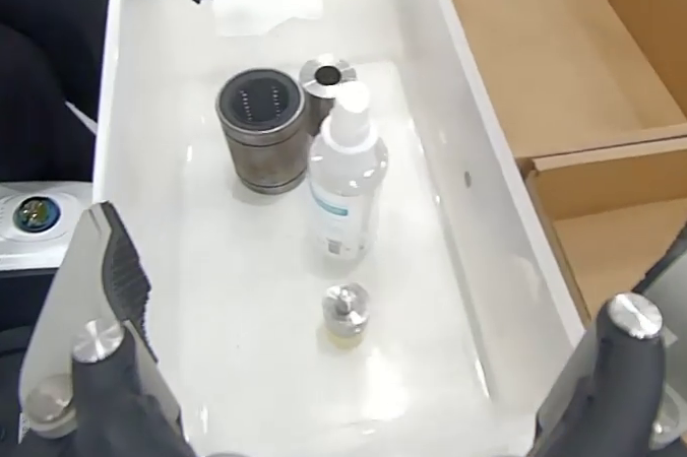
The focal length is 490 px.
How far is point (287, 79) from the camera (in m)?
0.294
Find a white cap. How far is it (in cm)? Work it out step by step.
Pixel: (348, 126)
Opposite edges: (342, 84), (352, 151)
Size in pixels = sqrt((352 - 342)^2 + (151 - 84)^2) = 68 px
Physical size ≈ 3.0 cm
Depth = focal length * physical size / size in pixels = 490 * 3.0 / 68 = 21.6 cm
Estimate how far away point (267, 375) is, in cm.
26.9
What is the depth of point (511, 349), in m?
0.261
